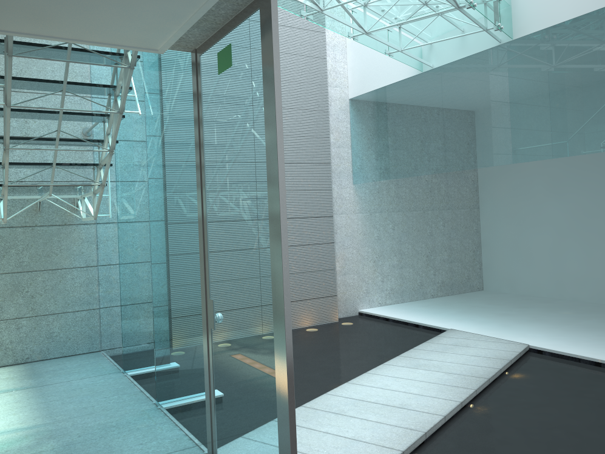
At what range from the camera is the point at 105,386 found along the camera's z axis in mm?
4024

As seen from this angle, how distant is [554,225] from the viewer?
690 centimetres

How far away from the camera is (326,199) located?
629 centimetres

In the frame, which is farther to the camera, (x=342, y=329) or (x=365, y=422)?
(x=342, y=329)

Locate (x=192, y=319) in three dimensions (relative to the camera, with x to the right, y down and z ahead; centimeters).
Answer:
(-58, 49, 288)

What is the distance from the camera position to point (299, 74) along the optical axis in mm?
6133

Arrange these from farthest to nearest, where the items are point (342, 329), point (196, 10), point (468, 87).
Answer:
1. point (342, 329)
2. point (468, 87)
3. point (196, 10)

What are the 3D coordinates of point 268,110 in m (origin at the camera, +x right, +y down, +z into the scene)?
(-0.13, -0.44, 2.02)

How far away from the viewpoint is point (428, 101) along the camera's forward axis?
555 cm

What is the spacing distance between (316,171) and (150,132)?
3.03 meters

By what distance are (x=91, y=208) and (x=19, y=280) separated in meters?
1.05

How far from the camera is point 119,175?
4203 mm

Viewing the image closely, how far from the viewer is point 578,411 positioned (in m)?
3.28

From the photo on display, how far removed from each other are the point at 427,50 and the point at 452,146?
1069 mm

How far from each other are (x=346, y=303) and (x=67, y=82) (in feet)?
14.1

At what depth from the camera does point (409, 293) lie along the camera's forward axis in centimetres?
720

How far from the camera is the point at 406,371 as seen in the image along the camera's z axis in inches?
160

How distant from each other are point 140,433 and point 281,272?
1.72 metres

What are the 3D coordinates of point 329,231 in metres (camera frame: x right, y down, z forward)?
(0.31, 0.06, 6.31)

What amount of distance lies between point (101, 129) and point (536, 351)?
4248 millimetres

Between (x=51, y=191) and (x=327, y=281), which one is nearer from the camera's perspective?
(x=51, y=191)

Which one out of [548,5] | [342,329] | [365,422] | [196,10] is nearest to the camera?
[196,10]

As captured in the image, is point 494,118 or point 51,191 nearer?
point 51,191
